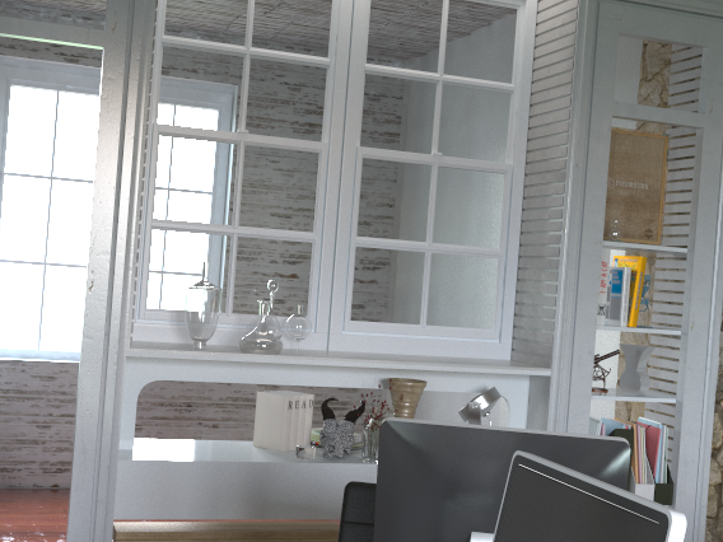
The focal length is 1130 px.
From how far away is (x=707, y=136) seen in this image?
417 centimetres

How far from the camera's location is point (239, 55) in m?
4.00

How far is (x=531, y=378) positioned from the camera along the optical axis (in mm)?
4171

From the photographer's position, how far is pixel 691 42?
4.14 m

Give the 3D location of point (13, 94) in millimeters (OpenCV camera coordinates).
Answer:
(-2188, -1109, 7166)

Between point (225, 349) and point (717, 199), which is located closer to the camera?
point (225, 349)

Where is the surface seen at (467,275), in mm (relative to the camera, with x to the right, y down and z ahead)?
(405, 17, 4282)

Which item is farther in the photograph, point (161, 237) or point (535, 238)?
point (535, 238)

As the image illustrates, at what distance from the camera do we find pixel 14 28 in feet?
11.2

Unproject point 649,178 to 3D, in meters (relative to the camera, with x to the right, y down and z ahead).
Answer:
(1.10, -0.35, 4.26)

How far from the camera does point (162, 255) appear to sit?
155 inches

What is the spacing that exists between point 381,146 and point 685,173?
1.25 metres

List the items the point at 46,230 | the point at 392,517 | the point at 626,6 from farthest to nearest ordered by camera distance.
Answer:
1. the point at 46,230
2. the point at 626,6
3. the point at 392,517

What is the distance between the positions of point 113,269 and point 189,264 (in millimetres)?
474

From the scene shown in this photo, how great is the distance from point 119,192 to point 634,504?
7.71ft

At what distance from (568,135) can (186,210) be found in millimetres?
1377

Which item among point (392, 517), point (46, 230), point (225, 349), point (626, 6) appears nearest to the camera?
point (392, 517)

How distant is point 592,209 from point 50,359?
4.34m

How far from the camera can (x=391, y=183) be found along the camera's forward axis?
4181 millimetres

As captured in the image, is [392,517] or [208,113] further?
[208,113]

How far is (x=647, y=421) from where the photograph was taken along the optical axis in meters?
4.32

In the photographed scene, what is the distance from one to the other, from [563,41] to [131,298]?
1.80 metres

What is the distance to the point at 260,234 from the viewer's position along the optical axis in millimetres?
4009
